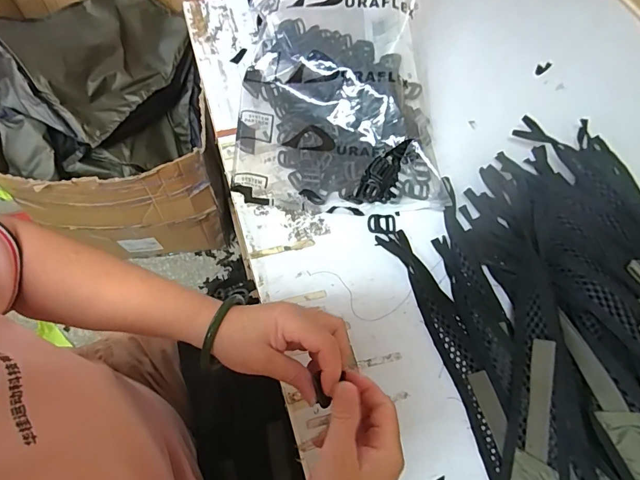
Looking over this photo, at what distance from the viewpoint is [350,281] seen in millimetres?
511

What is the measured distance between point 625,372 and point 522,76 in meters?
0.458

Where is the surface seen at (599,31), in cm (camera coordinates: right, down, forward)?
(44.7, -33.3, 71.2)

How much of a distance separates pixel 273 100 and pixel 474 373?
0.444 metres

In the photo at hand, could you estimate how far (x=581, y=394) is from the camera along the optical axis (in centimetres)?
44.4

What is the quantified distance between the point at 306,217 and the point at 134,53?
0.686m

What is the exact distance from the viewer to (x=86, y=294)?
32.6 centimetres

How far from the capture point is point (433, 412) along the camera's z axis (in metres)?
0.461

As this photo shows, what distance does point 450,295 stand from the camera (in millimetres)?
516

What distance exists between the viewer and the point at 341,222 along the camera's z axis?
0.538 metres

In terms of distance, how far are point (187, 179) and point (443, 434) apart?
0.682 meters

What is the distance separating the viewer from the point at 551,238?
50.8 cm

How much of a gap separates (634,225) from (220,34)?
62.5 cm

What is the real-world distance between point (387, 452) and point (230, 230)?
3.390ft

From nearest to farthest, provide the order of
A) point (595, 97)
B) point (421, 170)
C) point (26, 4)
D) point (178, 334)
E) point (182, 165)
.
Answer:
point (178, 334) → point (421, 170) → point (595, 97) → point (182, 165) → point (26, 4)

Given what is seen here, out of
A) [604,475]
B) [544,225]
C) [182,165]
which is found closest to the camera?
[604,475]

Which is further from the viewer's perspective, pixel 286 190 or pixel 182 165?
pixel 182 165

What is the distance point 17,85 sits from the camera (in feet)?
2.331

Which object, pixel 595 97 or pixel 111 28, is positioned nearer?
pixel 595 97

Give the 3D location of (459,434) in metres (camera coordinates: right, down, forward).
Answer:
(0.155, 0.221, 0.455)

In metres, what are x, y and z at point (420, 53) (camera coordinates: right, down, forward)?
(0.143, -0.271, 0.620)

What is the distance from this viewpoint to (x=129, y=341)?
0.494 m

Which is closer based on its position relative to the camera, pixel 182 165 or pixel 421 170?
pixel 421 170
